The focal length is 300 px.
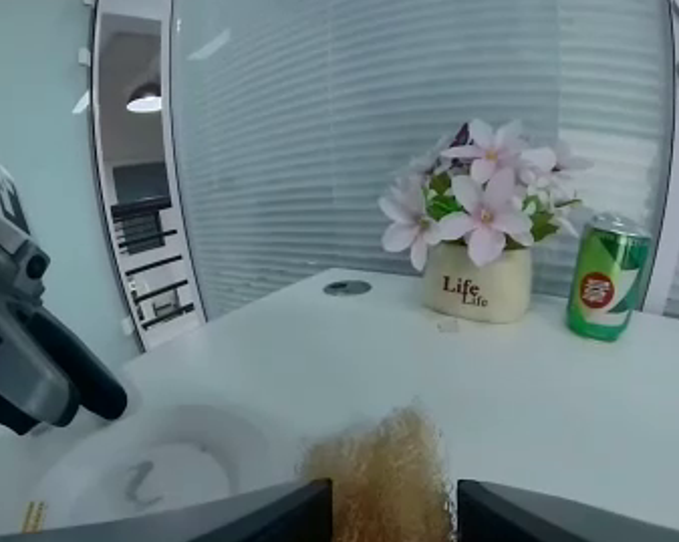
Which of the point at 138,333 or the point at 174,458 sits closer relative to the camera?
the point at 174,458

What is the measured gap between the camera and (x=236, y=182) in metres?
0.734

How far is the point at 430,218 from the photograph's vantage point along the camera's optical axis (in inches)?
9.39

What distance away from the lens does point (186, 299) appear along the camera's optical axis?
2.134 meters

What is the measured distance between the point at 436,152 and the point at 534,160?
9.2cm

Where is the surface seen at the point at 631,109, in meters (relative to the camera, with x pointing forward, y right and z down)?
(0.273, 0.358, -0.236)

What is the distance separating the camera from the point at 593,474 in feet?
0.323

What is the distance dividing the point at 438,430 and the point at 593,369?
15.1 cm

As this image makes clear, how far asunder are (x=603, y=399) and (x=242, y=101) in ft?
2.637

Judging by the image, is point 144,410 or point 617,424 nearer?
point 617,424

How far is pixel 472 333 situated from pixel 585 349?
0.359 ft

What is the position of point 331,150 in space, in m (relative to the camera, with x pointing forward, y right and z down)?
(0.564, -0.019, -0.223)

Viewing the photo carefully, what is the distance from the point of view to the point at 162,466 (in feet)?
0.484

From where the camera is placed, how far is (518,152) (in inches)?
8.41

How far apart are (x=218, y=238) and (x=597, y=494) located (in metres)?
0.892

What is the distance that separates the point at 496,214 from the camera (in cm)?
21.1

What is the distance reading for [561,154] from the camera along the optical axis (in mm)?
247

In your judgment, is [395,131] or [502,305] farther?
[395,131]

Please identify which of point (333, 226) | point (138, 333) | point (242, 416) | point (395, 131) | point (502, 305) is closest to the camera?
point (242, 416)

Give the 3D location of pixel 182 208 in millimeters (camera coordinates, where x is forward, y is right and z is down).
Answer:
(900, -469, -196)

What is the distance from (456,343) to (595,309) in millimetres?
137

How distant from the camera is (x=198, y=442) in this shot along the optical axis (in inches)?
6.59

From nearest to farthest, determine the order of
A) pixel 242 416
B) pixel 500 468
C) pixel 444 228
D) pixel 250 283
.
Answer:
pixel 500 468, pixel 242 416, pixel 444 228, pixel 250 283
